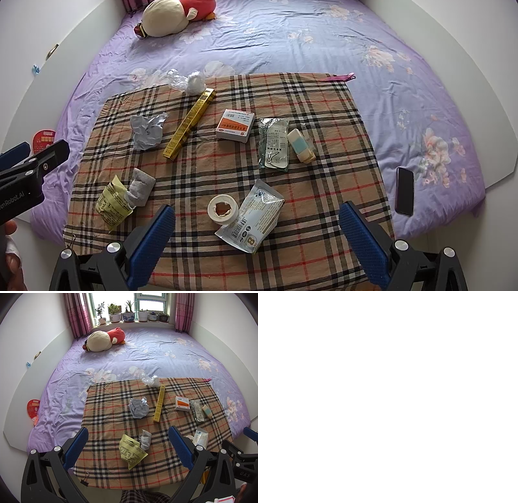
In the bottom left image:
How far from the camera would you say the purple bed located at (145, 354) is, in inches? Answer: 38.2 in
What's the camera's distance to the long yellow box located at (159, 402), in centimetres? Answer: 31.8 cm
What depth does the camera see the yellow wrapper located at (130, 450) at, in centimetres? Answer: 21.3 cm
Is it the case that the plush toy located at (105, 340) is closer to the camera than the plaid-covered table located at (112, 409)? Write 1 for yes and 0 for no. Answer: 0
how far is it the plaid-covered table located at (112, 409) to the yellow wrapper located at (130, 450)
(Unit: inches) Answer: 6.2 in
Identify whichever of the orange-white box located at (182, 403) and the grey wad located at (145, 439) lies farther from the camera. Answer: The orange-white box
